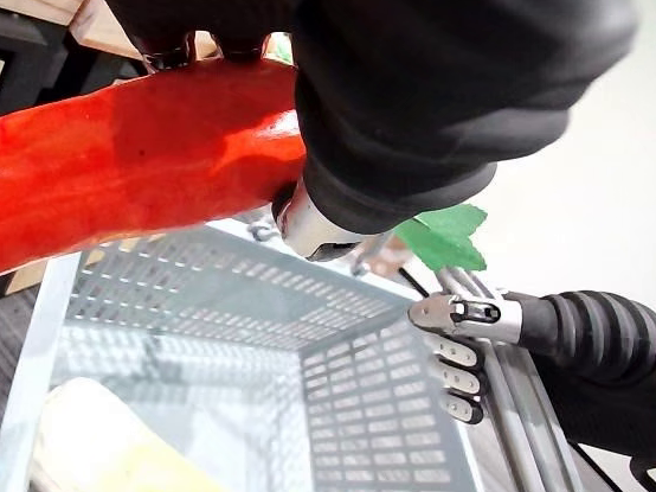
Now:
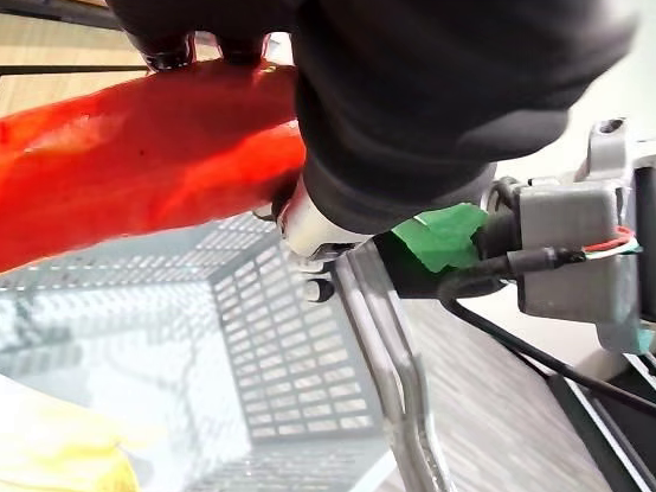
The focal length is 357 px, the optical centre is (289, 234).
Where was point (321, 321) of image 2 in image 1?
[409, 417]
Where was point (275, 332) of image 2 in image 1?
[356, 416]
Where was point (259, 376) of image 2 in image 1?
[334, 459]
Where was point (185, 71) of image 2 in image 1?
on the gripper
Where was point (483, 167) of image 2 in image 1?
on the gripper
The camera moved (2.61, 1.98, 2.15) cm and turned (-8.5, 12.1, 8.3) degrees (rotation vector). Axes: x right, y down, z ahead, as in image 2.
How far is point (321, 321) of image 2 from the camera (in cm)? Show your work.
Match in image 1: (409, 417)
Lens distortion: small
Corrected for the turn = (409, 417) rotated by (8.5, -12.1, -8.3) degrees = (344, 336)
Disparity in x = 344 - 321 = 23 px
Pixels from centre = 344 - 289 = 55 px
Depth = (focal length · move right - pixels from centre · move ahead) / disparity = (357 · 2.61 - 55 · 2.15) / 23 = (931.77 - 118.25) / 23 = 813.52 / 23 = 35.4 cm
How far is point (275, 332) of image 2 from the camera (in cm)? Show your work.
Match in image 1: (356, 416)
Lens distortion: small
Corrected for the turn = (356, 416) rotated by (8.5, -12.1, -8.3) degrees = (298, 345)
Disparity in x = 298 - 275 = 23 px
Pixels from centre = 298 - 289 = 9 px
Depth = (focal length · move right - pixels from centre · move ahead) / disparity = (357 · 2.61 - 9 · 2.15) / 23 = (931.77 - 19.35) / 23 = 912.42 / 23 = 39.7 cm
